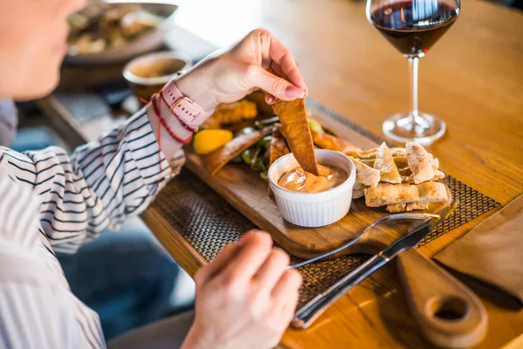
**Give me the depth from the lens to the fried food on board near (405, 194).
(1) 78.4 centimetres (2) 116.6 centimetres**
(1) 78.4 centimetres

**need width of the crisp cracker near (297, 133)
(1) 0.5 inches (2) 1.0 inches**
(2) 1.0 inches

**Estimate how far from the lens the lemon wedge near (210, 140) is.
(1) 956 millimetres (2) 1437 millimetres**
(1) 956 millimetres

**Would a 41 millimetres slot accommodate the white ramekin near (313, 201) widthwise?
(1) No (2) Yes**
(1) No

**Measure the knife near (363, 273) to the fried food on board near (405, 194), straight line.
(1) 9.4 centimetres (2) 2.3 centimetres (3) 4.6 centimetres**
(1) 9.4 centimetres

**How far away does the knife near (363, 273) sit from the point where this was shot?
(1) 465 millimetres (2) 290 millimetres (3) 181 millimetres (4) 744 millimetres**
(4) 744 millimetres

